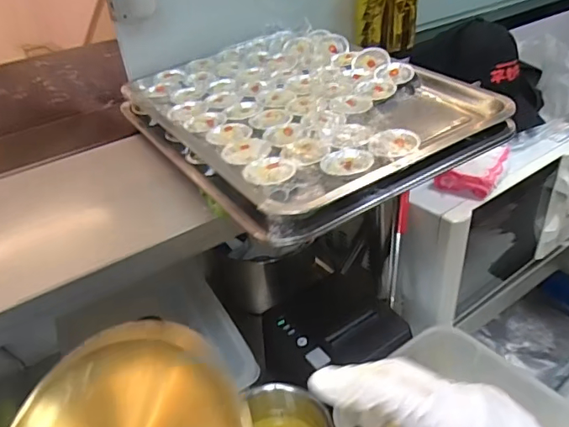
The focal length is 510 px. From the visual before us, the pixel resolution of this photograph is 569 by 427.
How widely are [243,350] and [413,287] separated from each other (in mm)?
335

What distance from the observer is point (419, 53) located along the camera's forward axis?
1017 millimetres

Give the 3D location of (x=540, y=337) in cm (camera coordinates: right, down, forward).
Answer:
(88.0, 42.6, 170.8)

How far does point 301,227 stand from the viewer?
0.485m

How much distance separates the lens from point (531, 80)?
1.011 meters

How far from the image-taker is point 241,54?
2.753ft

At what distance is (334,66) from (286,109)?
0.488 ft

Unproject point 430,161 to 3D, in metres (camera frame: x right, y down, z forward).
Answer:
(0.149, -0.053, 0.516)

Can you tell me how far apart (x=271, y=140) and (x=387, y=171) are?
0.152 metres

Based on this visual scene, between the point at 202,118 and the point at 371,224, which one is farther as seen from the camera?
the point at 371,224

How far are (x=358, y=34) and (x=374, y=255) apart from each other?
0.467 meters

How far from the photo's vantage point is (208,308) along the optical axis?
761 millimetres

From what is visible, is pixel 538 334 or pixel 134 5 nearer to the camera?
pixel 134 5

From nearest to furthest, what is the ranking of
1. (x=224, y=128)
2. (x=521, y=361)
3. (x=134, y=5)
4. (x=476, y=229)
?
1. (x=224, y=128)
2. (x=134, y=5)
3. (x=521, y=361)
4. (x=476, y=229)

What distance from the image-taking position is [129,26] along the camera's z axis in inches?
30.49

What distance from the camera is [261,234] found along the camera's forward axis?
483mm

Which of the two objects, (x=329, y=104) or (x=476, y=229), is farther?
(x=476, y=229)

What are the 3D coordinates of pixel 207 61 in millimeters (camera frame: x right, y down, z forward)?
(-124, -244, 837)

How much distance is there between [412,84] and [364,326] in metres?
0.342

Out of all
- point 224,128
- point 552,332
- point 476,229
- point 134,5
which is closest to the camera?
point 224,128

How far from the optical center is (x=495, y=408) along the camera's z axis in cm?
28.3

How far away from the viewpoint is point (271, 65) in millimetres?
788

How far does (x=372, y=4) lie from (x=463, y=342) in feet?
2.118
